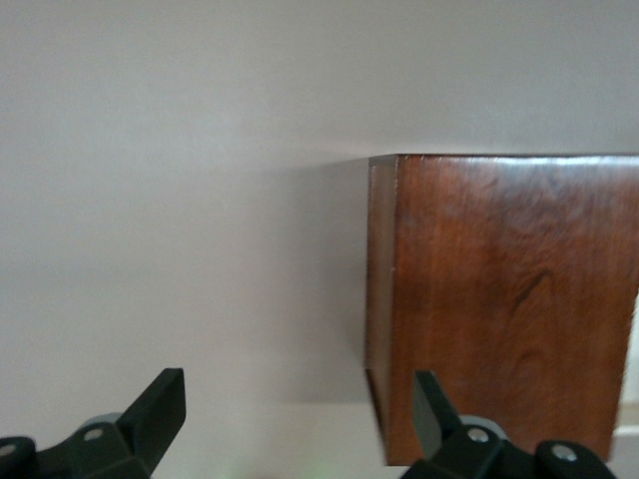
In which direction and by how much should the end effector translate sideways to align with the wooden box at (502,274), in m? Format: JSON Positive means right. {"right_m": 0.194}
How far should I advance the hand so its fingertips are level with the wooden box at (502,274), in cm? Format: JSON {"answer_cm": 23.2}
